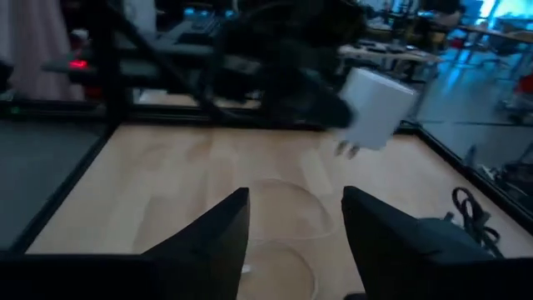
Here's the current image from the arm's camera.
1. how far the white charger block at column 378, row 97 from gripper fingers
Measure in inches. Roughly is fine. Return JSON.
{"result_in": 4}
